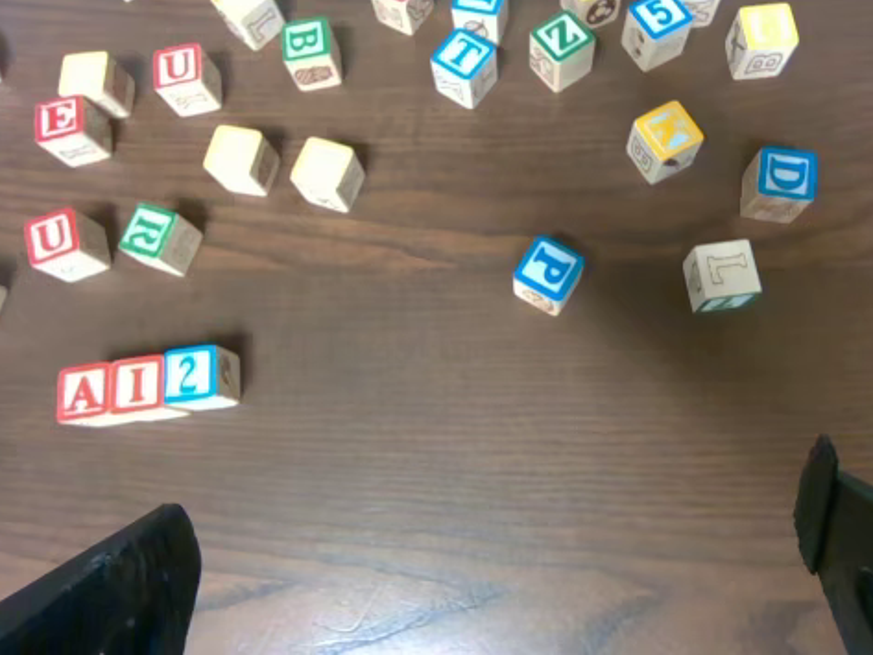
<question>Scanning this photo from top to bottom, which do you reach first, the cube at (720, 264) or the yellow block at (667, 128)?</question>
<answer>the yellow block</answer>
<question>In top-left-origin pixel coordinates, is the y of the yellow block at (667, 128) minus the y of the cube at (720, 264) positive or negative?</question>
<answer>negative</answer>
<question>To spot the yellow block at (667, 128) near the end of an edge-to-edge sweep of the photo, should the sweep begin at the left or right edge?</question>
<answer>left</answer>
